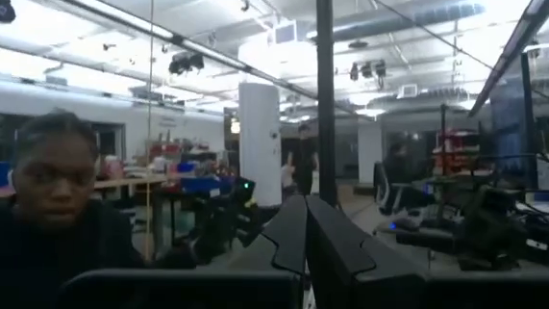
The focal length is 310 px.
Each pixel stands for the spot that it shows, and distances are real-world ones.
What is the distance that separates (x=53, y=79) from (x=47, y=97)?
283 millimetres

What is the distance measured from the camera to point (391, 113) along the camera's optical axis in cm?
462.2

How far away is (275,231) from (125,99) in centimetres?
523.1

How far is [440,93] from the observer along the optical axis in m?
4.491

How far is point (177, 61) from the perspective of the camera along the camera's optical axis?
4.715 metres

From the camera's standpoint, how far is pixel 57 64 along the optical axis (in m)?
4.412

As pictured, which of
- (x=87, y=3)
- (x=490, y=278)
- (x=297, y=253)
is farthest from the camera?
(x=87, y=3)

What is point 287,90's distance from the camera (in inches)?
193.80

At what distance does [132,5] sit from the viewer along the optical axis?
352.6 centimetres

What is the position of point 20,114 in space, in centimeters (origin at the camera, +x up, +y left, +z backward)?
(53.8, 338.0, -412.3)

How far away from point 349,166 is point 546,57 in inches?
111.22

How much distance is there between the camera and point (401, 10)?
11.812ft

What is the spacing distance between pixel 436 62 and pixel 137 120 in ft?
14.830

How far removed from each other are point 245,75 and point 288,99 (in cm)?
76.9

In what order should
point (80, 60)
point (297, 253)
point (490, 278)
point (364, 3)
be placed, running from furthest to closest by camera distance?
point (80, 60) > point (364, 3) > point (297, 253) > point (490, 278)

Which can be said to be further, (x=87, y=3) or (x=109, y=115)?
(x=109, y=115)

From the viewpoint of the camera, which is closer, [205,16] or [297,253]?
[297,253]

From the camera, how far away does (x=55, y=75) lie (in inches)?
172.65

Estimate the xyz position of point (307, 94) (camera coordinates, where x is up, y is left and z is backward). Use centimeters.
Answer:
(94.2, -51.7, -495.8)

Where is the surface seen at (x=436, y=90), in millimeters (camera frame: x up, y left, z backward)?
(931, -2335, -4503)

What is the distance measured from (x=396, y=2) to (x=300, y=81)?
1.771 metres

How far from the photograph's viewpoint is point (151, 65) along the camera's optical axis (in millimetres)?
4559

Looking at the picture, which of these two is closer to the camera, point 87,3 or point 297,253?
point 297,253
